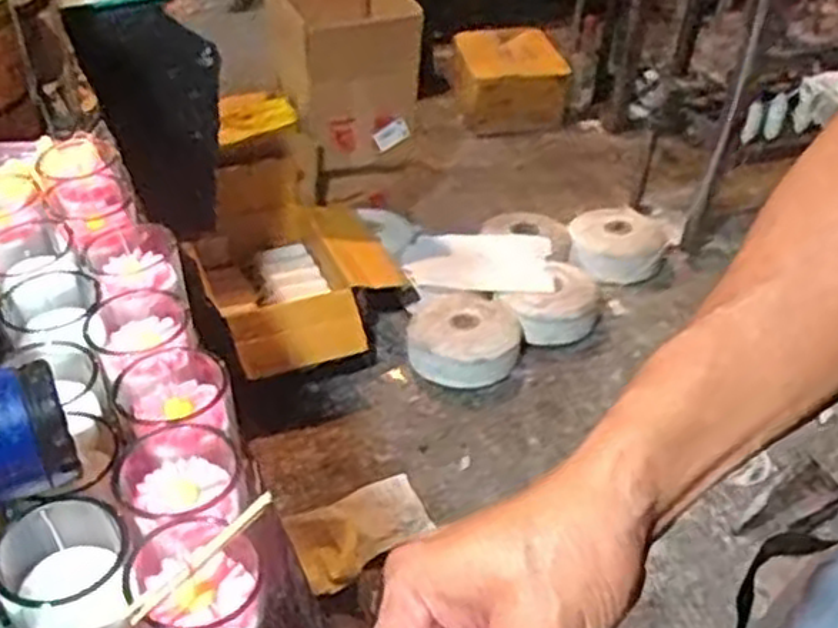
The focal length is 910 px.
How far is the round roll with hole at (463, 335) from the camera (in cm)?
183.3
